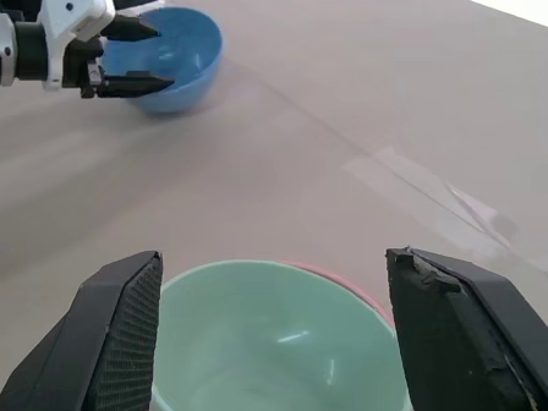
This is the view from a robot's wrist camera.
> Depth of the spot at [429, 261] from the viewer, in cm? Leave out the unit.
8.9
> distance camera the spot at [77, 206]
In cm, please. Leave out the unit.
40.7
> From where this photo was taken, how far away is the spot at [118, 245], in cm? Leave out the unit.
37.2
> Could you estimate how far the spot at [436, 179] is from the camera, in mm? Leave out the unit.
449
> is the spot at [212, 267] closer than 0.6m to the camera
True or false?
true
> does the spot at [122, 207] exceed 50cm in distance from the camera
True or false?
false
